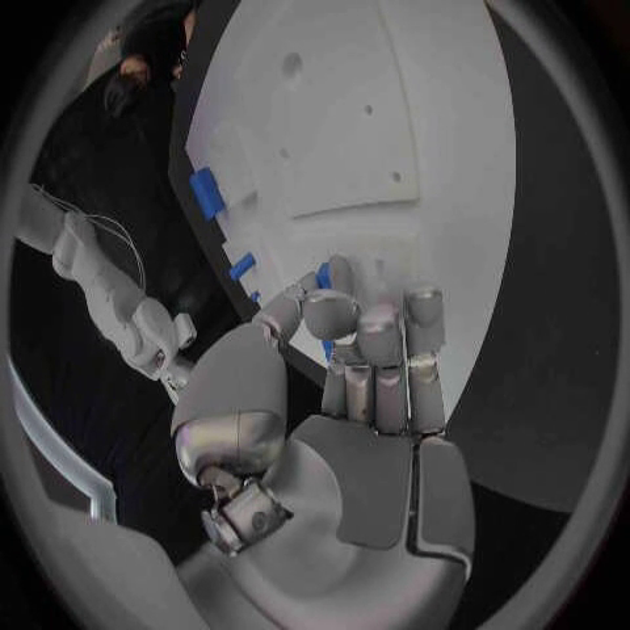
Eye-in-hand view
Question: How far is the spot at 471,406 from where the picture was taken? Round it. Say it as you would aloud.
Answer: thirteen centimetres

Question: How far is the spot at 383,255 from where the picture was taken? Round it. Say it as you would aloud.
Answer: eleven centimetres

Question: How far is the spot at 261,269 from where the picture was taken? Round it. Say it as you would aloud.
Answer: twenty-three centimetres

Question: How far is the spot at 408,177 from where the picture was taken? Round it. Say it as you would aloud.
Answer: seven centimetres

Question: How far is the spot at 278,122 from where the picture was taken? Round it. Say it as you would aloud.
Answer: ten centimetres

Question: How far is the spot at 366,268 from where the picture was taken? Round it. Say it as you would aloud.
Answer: twelve centimetres

